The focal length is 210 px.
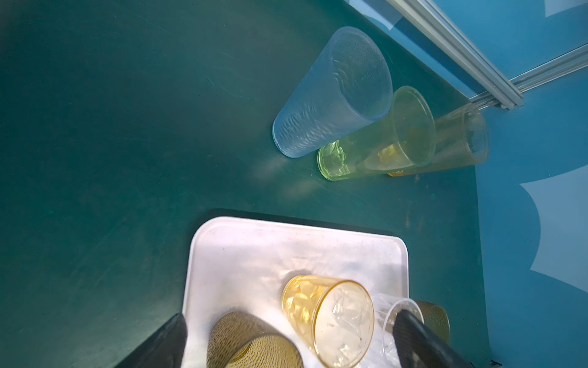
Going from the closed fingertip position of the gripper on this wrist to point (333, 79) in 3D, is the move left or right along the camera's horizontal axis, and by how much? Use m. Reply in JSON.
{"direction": "right", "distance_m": 0.038}

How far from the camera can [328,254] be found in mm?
317

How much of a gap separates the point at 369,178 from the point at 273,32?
275 millimetres

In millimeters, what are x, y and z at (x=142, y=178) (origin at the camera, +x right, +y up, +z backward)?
(-155, 24, -215)

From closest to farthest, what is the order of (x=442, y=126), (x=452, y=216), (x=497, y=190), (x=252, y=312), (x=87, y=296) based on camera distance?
(x=87, y=296), (x=252, y=312), (x=442, y=126), (x=452, y=216), (x=497, y=190)

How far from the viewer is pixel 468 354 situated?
0.491 metres

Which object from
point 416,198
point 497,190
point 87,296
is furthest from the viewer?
point 497,190

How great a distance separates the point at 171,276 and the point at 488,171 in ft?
2.696

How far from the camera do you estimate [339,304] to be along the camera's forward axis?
0.698 feet

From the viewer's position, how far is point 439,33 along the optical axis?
0.422 metres

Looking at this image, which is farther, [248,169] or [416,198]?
[416,198]

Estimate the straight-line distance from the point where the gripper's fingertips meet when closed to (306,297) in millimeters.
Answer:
137

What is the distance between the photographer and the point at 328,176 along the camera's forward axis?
325mm

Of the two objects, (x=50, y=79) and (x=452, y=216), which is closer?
(x=50, y=79)

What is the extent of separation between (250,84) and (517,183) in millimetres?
728

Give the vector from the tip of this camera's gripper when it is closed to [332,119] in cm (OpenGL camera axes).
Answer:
(4.1, 12.6, -10.3)

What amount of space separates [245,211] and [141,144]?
13.0 cm

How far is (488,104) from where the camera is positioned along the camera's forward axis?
0.613m

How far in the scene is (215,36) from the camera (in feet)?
0.877

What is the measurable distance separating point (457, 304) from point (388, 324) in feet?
1.210

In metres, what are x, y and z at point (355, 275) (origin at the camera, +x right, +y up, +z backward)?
(0.108, -0.113, -0.339)

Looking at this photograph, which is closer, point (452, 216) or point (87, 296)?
point (87, 296)

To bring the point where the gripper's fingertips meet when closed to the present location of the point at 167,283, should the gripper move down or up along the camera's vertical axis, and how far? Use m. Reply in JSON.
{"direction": "down", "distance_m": 0.028}

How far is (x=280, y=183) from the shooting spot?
293 mm

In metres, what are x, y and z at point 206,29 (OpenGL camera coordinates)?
(-0.107, 0.207, -0.263)

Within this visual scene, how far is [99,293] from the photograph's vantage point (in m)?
0.190

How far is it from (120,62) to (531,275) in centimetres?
90.4
